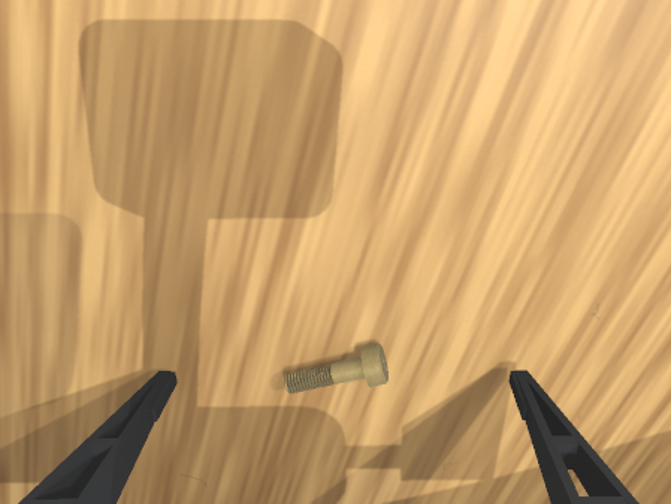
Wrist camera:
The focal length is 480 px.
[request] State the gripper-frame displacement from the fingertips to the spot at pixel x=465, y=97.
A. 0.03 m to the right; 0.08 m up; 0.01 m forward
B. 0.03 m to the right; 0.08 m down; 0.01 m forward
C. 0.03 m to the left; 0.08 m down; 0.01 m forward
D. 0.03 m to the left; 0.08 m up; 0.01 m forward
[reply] A
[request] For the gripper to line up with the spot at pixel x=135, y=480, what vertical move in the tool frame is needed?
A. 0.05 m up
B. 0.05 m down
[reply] B
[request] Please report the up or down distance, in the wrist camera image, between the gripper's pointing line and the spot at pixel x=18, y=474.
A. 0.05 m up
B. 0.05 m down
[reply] B
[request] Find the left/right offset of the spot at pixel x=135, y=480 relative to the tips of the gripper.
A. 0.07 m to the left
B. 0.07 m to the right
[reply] A
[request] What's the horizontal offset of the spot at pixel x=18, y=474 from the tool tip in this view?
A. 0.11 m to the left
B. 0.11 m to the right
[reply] A
